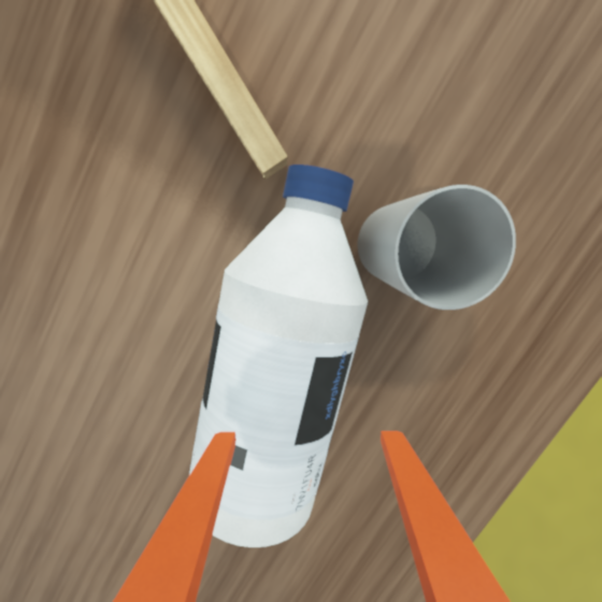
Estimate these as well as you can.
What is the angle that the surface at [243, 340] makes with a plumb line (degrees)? 58
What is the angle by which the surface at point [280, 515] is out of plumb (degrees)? 69
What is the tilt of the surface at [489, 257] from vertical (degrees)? 1
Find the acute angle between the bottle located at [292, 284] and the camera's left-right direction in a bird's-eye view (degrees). 77
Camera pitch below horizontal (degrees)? 77
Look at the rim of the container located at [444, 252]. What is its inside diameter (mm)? 45
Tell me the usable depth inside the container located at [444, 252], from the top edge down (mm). 60
